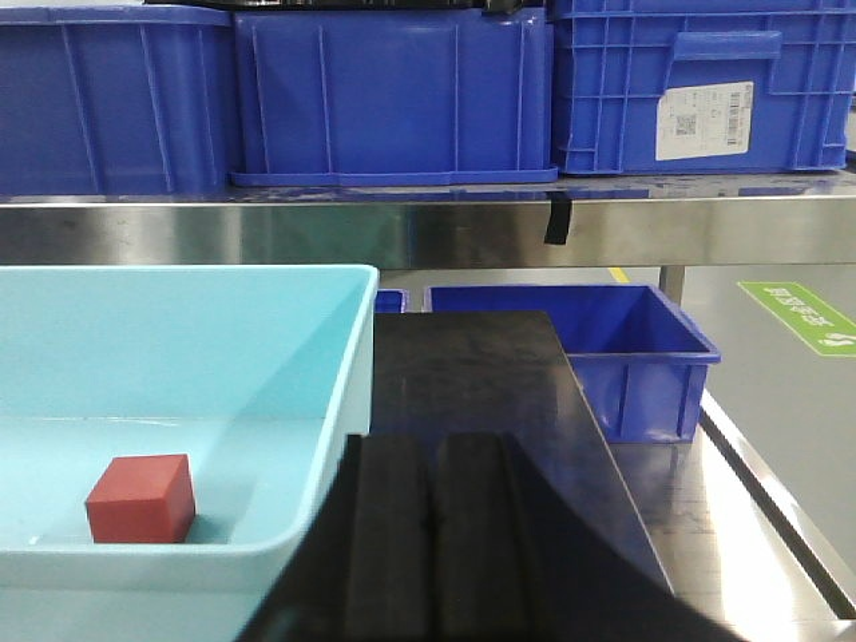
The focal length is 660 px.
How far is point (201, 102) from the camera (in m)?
0.611
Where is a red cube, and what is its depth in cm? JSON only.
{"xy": [141, 502], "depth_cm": 28.1}
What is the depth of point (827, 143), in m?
0.712
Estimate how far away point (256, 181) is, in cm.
69.5
